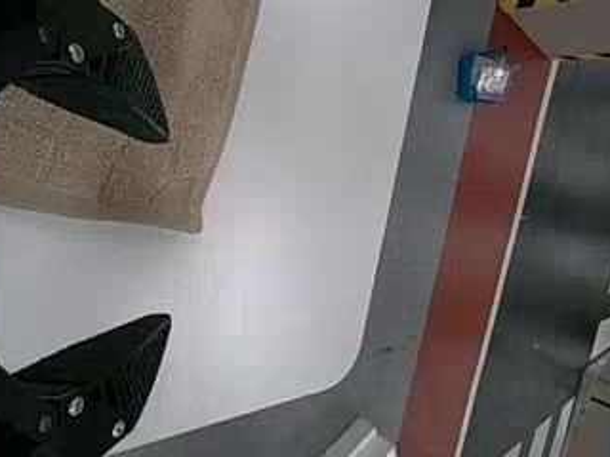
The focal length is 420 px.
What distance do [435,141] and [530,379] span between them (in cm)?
292.5

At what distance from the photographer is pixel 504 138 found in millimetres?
2339

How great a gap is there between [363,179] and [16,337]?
0.276 meters

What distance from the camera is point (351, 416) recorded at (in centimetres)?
186.5

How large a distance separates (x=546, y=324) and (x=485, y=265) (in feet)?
5.441

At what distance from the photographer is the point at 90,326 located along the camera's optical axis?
0.256m

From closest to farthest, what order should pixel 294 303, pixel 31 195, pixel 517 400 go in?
pixel 31 195 < pixel 294 303 < pixel 517 400

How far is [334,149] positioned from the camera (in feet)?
1.138

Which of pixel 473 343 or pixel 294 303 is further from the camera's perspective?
pixel 473 343

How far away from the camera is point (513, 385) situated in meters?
3.356

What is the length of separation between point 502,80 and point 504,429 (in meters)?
2.979

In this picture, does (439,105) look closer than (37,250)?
No

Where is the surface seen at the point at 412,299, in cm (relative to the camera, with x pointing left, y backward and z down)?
(-53.2, -201.5, 35.2)

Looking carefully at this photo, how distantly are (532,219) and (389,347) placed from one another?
1679 millimetres

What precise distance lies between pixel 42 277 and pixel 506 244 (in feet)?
9.301

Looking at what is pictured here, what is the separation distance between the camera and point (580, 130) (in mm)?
3196

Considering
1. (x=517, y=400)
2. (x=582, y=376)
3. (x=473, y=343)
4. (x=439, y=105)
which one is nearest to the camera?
(x=439, y=105)

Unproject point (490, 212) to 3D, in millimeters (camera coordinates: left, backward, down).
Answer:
(-1119, -2431, -98)

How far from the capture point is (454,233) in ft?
7.164

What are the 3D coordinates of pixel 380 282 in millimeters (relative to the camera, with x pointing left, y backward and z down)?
(-333, -1806, 238)

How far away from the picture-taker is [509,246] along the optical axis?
2.720 m

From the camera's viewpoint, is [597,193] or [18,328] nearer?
[18,328]

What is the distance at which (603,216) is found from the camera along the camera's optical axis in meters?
4.212
